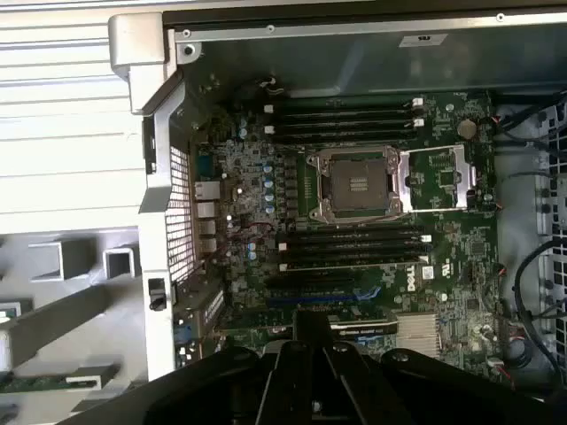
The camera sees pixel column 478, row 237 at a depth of 361mm.
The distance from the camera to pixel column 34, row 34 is 375mm.
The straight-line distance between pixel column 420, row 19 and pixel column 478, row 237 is 241mm.
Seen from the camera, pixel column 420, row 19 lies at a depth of 207mm.
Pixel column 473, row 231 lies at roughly 361mm from the camera.
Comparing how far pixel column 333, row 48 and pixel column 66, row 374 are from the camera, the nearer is pixel column 333, row 48.
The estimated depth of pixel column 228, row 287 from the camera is 359mm.
